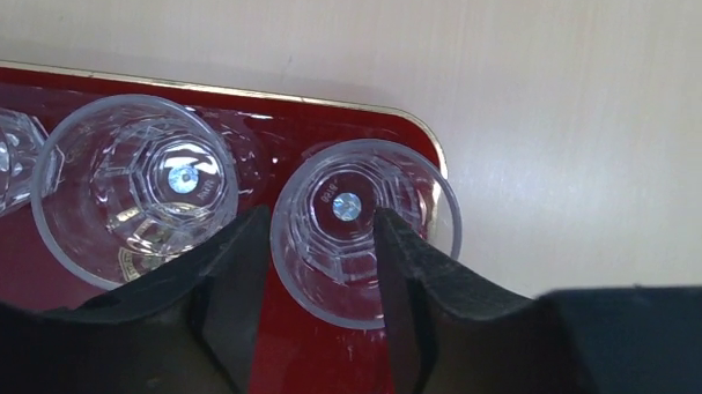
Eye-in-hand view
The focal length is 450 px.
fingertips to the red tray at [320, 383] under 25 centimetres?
yes
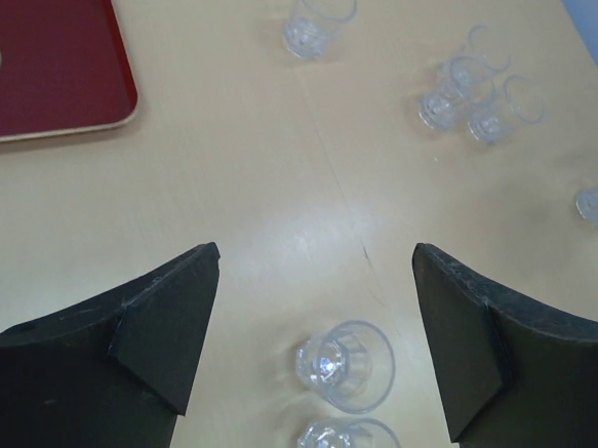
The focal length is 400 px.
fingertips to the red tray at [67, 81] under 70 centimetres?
yes
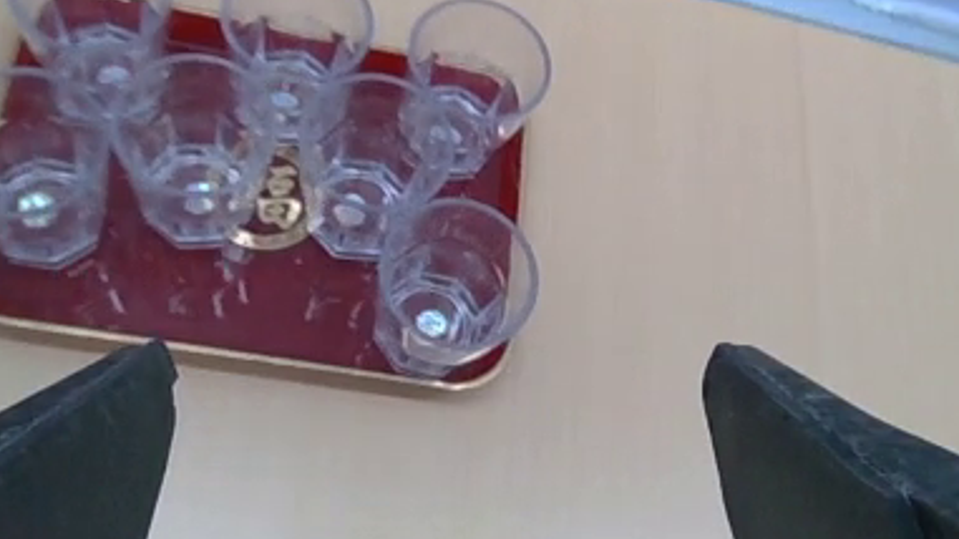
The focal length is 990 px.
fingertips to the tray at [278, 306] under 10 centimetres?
no
